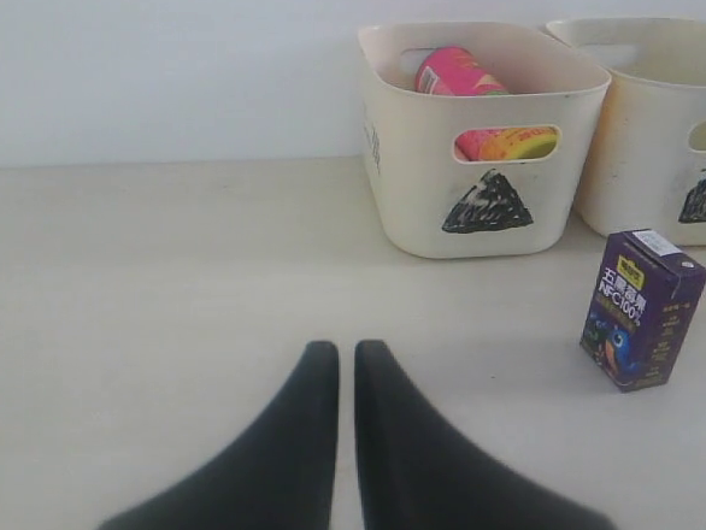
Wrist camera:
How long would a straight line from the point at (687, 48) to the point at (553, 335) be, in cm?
40.7 cm
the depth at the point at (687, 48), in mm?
630 mm
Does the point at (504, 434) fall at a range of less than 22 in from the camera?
Yes
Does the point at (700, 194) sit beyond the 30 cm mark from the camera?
Yes
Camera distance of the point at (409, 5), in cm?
61.0 cm
